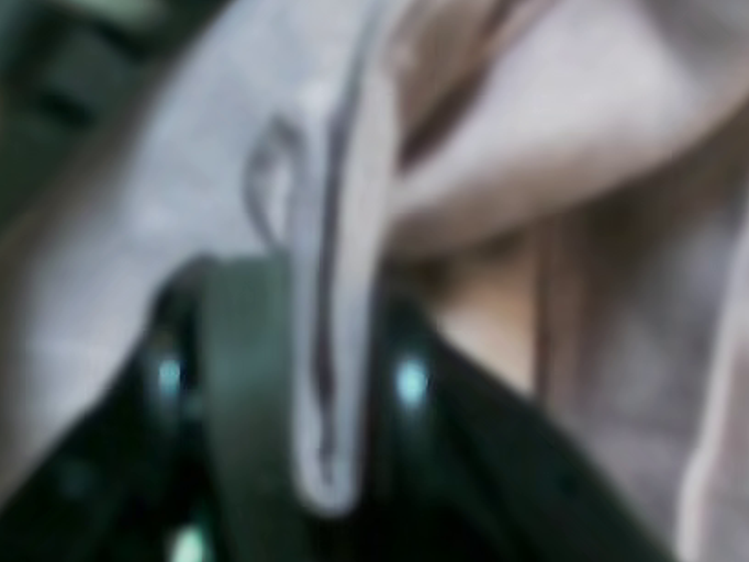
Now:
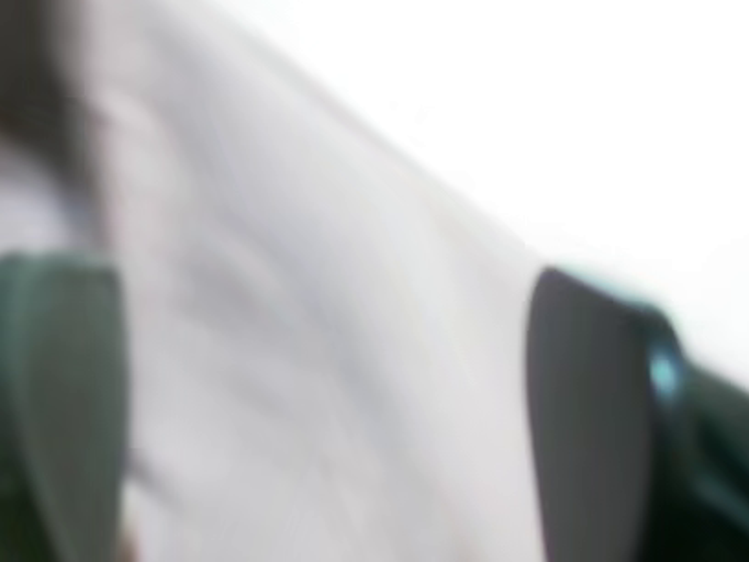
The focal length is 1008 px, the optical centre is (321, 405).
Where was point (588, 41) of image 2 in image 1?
out of view
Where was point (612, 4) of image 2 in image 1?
out of view
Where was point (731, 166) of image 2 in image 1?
out of view
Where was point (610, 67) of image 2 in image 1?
out of view
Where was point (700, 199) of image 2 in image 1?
out of view
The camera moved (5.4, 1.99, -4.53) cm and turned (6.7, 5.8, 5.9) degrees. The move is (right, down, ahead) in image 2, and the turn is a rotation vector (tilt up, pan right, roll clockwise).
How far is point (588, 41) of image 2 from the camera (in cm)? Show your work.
In image 1: out of view, so can't triangulate
Estimated depth ≈ 27.1 cm
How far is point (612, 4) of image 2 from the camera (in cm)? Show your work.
In image 1: out of view, so can't triangulate
Estimated depth ≈ 27.1 cm
